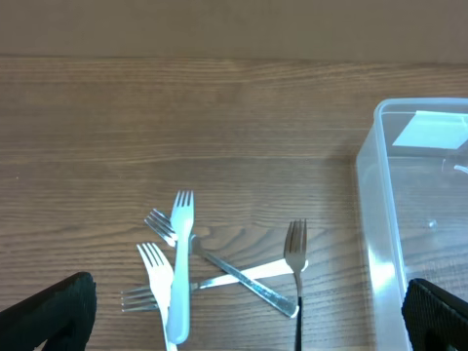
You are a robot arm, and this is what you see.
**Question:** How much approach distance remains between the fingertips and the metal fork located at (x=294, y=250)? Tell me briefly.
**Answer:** 8.2 inches more.

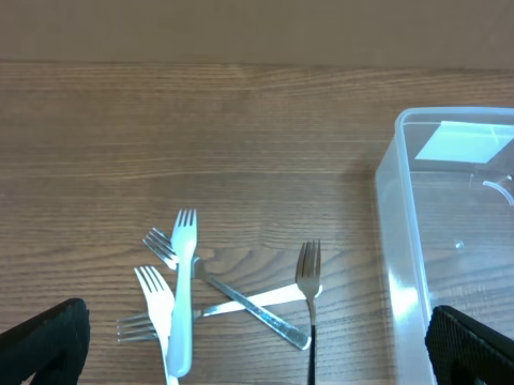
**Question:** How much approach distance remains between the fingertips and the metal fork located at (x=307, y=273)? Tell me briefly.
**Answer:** 8.2 inches more.

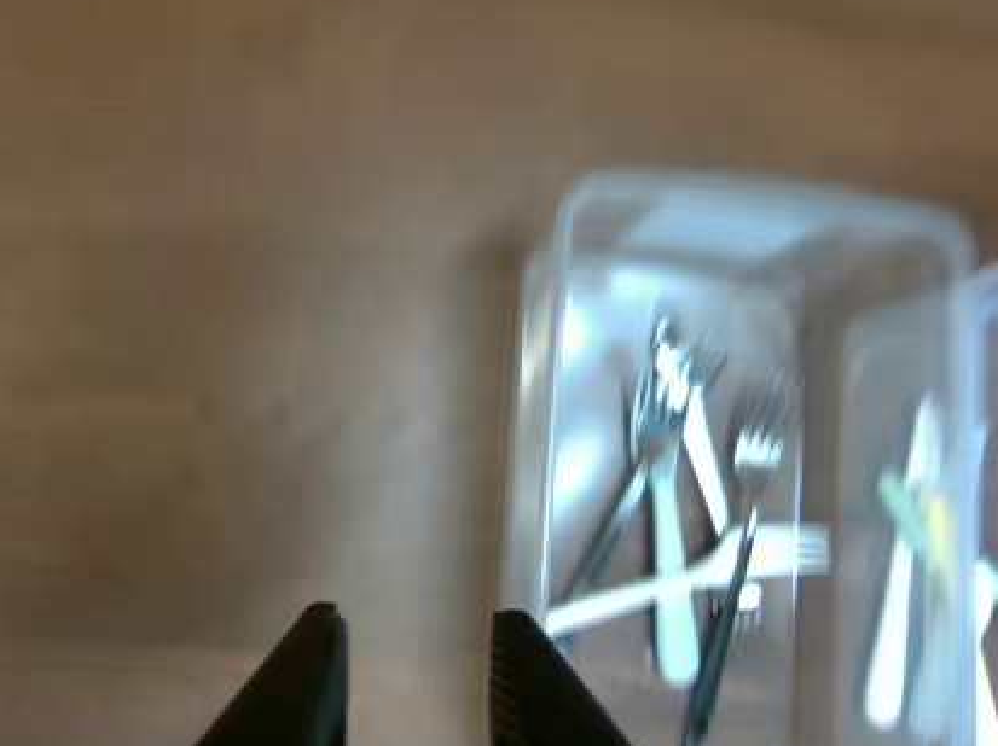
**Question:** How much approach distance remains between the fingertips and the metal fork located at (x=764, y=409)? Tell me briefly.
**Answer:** 11.9 inches more.

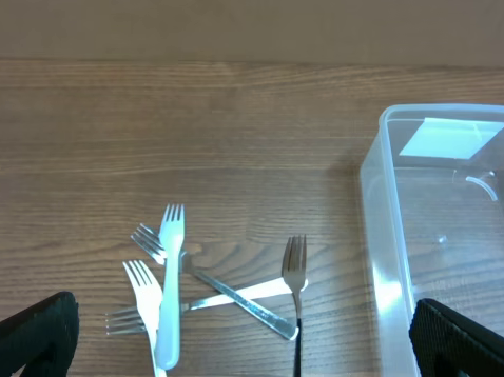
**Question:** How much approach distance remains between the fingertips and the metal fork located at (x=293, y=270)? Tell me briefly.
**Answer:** 8.2 inches more.

